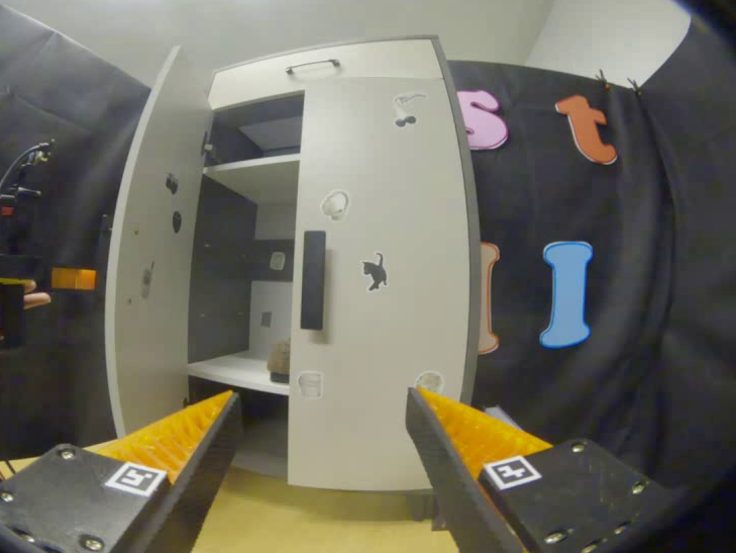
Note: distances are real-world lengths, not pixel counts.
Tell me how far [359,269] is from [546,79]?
1.056 meters

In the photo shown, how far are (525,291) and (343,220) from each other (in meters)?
0.604

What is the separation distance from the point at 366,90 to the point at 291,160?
8.29 inches

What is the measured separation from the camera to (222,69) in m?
0.583

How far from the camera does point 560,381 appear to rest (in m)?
0.774

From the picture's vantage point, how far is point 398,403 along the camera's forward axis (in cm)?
41.1

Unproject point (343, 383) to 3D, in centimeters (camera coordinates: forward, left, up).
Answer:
(41.0, 2.9, -16.2)

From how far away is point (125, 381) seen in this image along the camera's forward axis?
34.1 cm

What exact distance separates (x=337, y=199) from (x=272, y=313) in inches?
19.52

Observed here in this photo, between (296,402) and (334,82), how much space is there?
0.556 metres

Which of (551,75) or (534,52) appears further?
(534,52)

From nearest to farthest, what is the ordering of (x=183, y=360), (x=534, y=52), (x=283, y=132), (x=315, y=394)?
(x=315, y=394), (x=183, y=360), (x=283, y=132), (x=534, y=52)

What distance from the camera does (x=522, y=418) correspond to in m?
0.786

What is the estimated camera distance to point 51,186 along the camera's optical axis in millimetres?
505

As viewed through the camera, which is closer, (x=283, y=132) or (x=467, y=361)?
(x=467, y=361)

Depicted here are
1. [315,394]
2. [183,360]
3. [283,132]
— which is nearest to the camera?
[315,394]

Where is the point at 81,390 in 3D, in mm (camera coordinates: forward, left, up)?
(688, 917, -454)

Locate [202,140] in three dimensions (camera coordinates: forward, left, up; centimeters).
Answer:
(53.9, 32.8, 31.6)

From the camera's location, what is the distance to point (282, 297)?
0.812 m

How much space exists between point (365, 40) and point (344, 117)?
0.341 metres

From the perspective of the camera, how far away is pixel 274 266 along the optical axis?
0.817 m

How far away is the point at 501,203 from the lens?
815 millimetres

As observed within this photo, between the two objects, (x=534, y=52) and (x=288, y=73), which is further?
(x=534, y=52)
